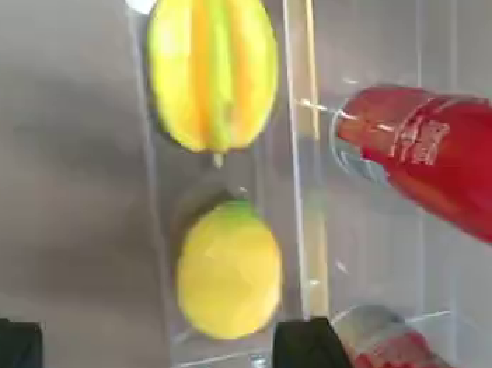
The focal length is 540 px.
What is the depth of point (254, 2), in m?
0.292
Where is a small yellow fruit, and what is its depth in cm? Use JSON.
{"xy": [227, 270], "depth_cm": 31.5}
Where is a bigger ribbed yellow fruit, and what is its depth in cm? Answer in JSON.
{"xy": [213, 60], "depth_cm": 27.7}
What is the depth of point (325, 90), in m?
0.361
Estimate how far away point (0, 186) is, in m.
0.334
